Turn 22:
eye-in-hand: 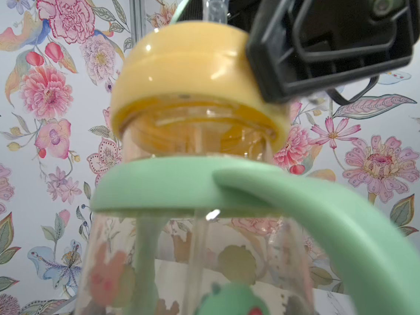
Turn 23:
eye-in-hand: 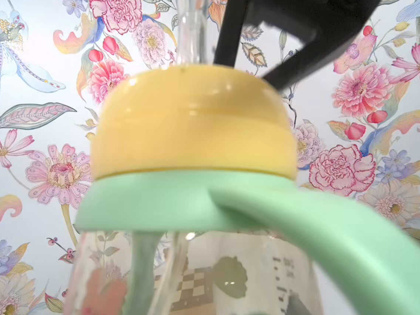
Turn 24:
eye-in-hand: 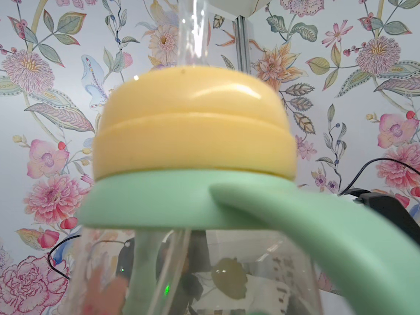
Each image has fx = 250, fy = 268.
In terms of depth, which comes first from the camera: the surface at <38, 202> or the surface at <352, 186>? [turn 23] the surface at <38, 202>
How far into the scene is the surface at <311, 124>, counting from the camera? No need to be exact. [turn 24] 854 mm
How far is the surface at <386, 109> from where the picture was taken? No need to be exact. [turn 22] 609 mm
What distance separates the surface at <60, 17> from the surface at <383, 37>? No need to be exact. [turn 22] 758 mm
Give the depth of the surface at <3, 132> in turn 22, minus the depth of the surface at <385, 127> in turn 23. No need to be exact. -85 mm
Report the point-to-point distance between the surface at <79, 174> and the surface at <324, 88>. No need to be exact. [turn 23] 645 mm
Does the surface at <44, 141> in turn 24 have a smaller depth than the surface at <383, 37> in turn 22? no
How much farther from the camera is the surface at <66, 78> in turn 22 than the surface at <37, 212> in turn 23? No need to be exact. 123 mm
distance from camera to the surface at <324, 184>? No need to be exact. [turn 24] 822 mm
